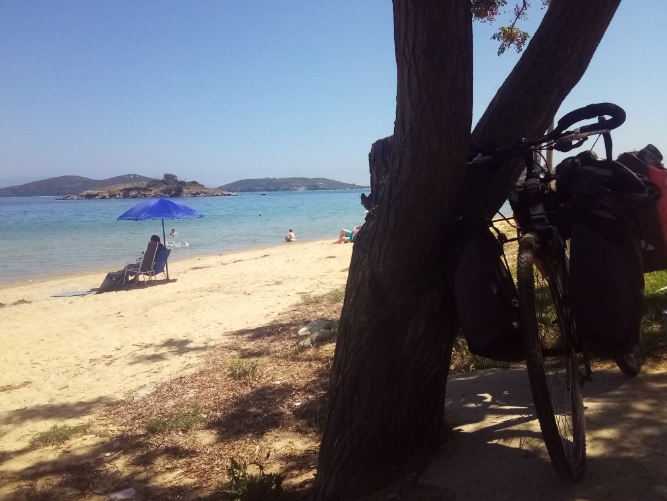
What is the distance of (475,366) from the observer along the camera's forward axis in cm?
447

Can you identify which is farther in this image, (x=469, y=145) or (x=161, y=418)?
(x=161, y=418)

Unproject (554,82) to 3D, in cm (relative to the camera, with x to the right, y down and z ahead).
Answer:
(107, -81, 271)

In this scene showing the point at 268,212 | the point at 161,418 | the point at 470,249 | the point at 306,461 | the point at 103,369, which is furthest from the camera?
the point at 268,212

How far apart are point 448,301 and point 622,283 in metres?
0.71

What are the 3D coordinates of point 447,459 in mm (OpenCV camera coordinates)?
(557, 1016, 2708)

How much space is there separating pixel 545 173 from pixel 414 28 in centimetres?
89

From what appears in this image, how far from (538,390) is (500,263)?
512 millimetres

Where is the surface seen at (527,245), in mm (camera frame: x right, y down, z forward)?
(800, -22, 2295)

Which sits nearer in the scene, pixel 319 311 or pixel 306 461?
pixel 306 461

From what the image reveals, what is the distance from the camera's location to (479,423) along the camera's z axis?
309 cm

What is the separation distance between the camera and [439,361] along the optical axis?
2595mm

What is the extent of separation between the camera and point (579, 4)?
8.94ft

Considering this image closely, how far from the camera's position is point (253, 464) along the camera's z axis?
3324 mm

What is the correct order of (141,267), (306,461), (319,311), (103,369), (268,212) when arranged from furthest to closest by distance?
(268,212), (141,267), (319,311), (103,369), (306,461)

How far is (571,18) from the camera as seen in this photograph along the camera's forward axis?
2722 mm

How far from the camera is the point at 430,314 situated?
2.51 meters

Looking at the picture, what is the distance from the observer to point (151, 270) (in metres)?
13.7

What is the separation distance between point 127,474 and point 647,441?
9.96ft

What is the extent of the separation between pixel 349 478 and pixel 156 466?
5.62 feet

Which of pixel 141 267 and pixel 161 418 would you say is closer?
pixel 161 418

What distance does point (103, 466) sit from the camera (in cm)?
376

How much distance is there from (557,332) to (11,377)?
6.12m
